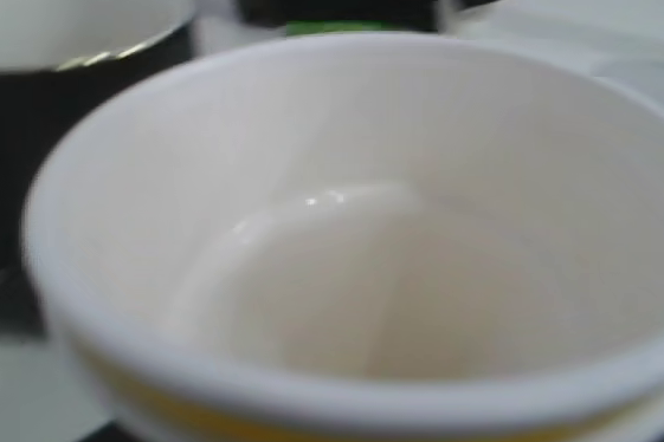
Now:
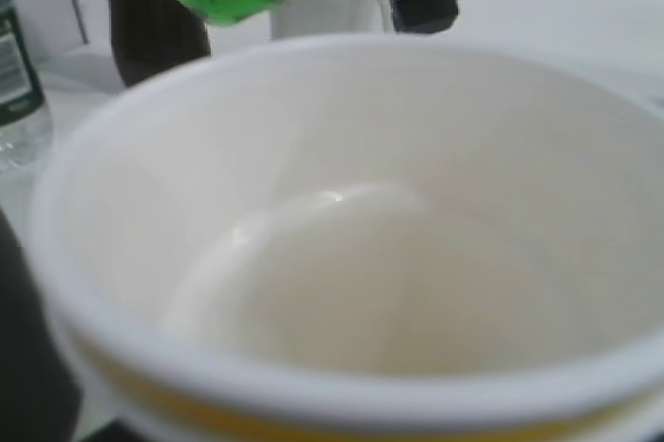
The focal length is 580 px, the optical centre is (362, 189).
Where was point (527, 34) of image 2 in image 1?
[613, 3]
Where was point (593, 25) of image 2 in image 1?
out of view
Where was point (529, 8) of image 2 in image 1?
out of view
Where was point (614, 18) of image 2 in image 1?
out of view
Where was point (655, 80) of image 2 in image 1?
out of view
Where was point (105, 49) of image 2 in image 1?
out of view
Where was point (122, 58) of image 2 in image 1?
out of view
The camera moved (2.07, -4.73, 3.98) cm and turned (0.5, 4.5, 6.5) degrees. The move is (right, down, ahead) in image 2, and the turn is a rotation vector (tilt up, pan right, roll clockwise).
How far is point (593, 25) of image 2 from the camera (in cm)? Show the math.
Same point in image 1: out of view, so can't triangulate
Depth by eye ≈ 47.0 cm
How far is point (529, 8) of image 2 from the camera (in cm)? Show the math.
Same point in image 1: out of view, so can't triangulate
Depth by eye ≈ 50.3 cm
